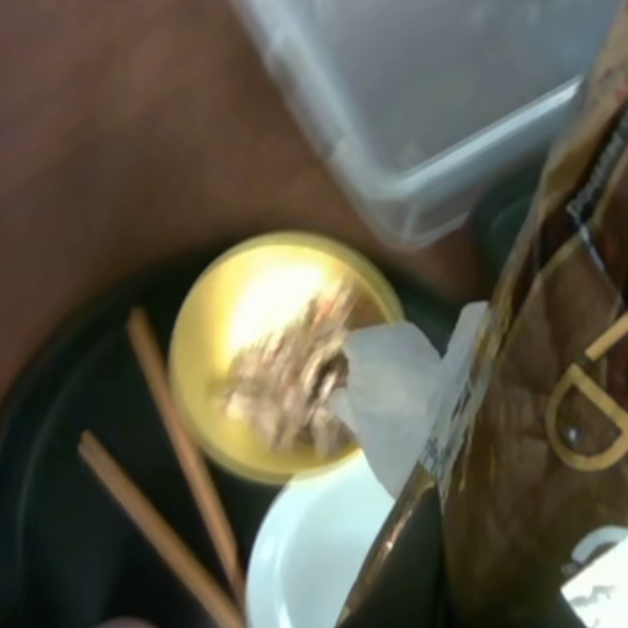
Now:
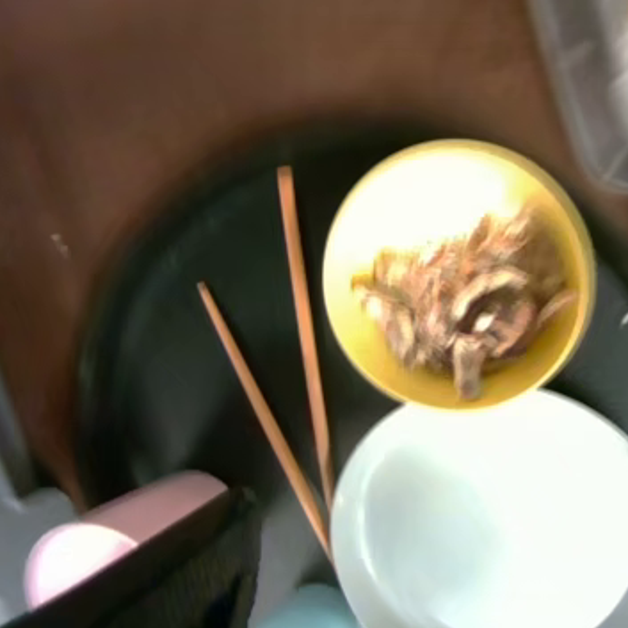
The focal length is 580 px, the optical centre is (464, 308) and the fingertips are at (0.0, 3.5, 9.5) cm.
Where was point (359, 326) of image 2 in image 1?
[227, 428]
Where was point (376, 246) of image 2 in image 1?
[226, 352]
